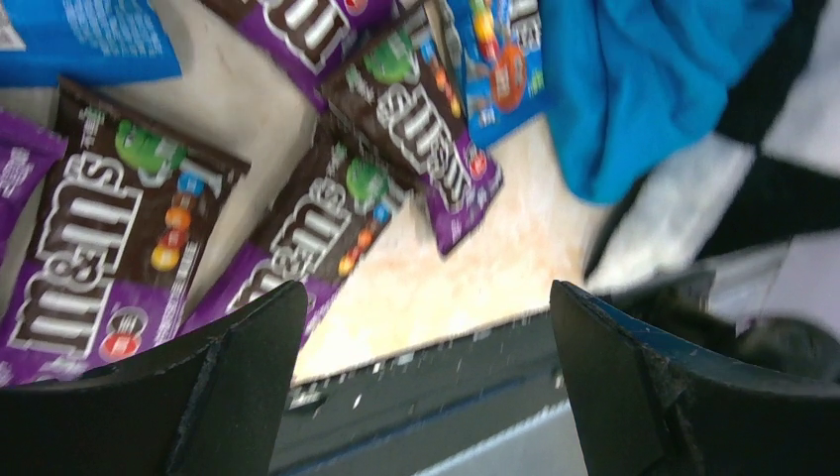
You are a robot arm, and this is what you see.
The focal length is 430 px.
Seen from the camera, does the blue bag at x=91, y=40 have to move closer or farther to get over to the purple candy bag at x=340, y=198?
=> farther
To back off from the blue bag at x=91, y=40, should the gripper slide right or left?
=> right
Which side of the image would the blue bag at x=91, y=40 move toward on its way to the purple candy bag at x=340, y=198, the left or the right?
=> right
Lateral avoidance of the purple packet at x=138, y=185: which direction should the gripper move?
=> right
